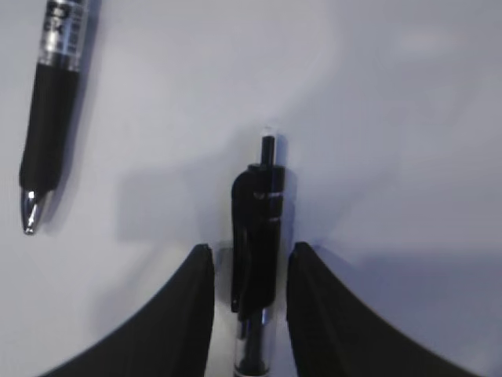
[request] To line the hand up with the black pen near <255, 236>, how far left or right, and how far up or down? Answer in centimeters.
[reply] 0.2 right; 0.8 up
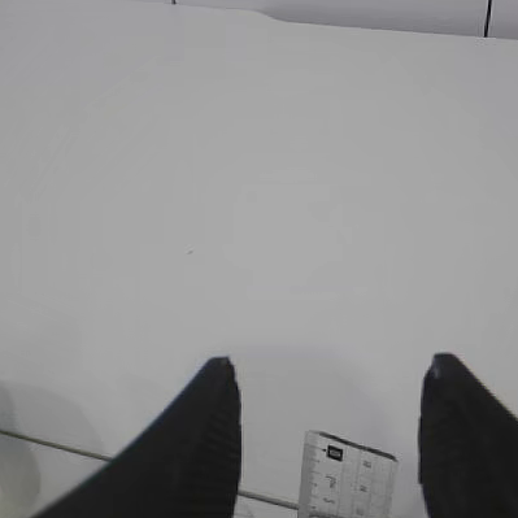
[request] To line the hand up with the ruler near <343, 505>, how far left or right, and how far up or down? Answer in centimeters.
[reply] 0.7 right; 9.8 down
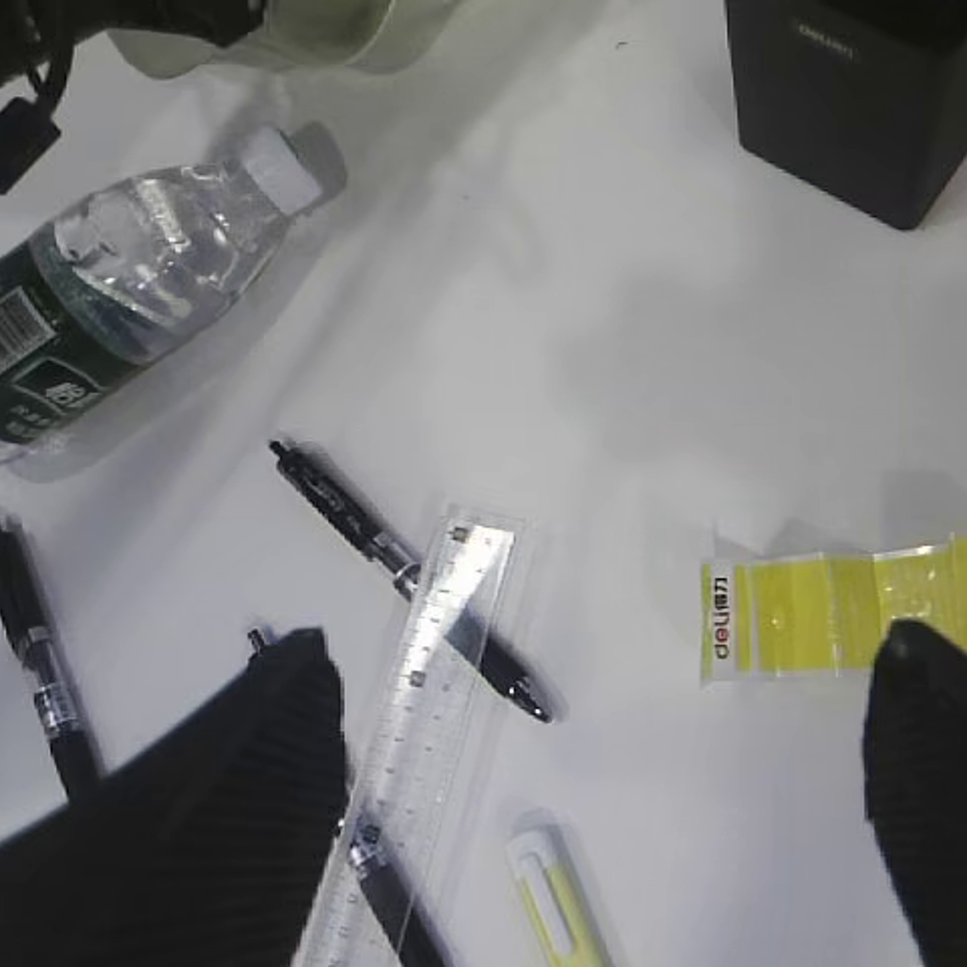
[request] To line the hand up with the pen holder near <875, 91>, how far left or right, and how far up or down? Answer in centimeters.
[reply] 8.4 right; 4.8 up
